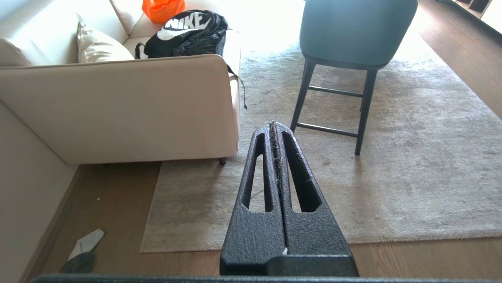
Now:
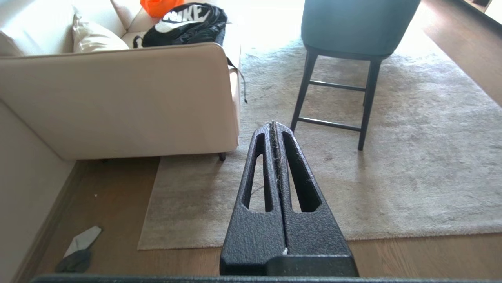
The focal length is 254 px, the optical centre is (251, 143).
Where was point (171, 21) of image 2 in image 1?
[173, 28]
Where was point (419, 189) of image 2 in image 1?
[414, 194]
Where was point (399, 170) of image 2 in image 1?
[394, 175]
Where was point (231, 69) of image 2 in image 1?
[231, 76]
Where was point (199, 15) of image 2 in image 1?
[200, 23]
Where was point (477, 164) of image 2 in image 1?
[471, 169]
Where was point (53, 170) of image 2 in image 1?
[57, 174]
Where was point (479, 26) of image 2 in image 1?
[475, 32]
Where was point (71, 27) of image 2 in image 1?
[76, 36]
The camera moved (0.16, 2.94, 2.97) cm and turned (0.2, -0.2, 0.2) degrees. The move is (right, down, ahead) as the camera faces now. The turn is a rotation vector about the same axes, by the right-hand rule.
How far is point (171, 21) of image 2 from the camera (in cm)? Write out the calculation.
Same point in image 1: (173, 28)
Lens distortion: small
With the camera's turn undone = (173, 28) rotated by (-0.2, 0.2, -0.2) degrees = (174, 29)
Shift in y = 29 - 21 = 8 px, too small to triangulate
Estimated depth ~ 123.8 cm
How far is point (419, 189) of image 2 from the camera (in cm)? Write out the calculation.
Same point in image 1: (414, 194)
Lens distortion: small
With the camera's turn undone = (414, 194) rotated by (-0.2, 0.2, -0.2) degrees = (416, 194)
Shift in y = 194 - 189 = 5 px, too small to triangulate
Estimated depth ~ 115.2 cm
